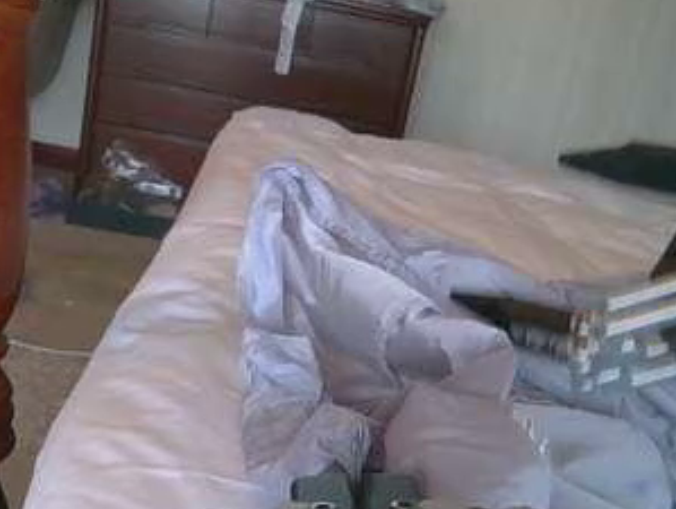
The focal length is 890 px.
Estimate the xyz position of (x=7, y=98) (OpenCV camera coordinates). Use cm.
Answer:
(-26.2, -12.4, 69.9)

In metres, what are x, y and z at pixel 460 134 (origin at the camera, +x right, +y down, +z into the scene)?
(0.517, -0.508, 3.842)

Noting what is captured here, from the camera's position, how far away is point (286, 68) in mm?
3198

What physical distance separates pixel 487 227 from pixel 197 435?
77.9 centimetres

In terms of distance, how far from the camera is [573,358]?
1.185 feet

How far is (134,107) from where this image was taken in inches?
127.50

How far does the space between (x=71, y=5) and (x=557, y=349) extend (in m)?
3.208

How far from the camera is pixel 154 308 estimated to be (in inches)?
27.61

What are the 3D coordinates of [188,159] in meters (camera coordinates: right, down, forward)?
(-0.553, -0.350, 3.290)

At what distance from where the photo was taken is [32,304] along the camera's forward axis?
2.246 metres

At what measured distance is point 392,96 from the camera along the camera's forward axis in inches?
129.40

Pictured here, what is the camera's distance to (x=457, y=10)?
3.700 metres

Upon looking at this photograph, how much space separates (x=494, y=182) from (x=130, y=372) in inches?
46.03

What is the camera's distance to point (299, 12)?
313.8 cm

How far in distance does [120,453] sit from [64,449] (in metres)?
0.041

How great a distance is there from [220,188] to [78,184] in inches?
90.37

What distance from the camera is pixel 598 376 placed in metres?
0.365
